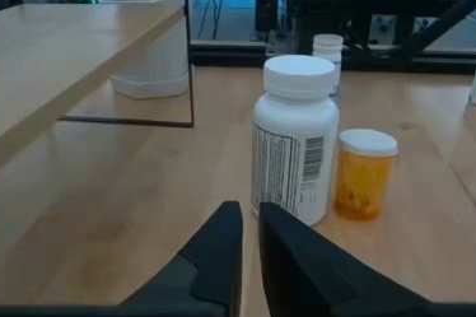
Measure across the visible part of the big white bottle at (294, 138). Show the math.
Actual size ≈ 6.0 cm
Edges: (252, 134), (334, 143)
Size in the image = sqrt((334 - 252)^2 + (143 - 134)^2) = 82 px
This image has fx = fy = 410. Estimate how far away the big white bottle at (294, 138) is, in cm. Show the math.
Depth = focal length * actual size / size in the image = 410 * 6.0 / 82 = 30.0 cm
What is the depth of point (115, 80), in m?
0.626
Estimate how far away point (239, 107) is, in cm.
56.7
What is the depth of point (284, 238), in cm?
8.2
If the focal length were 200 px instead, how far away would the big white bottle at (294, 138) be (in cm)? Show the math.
Depth = focal length * actual size / size in the image = 200 * 6.0 / 82 = 14.6 cm
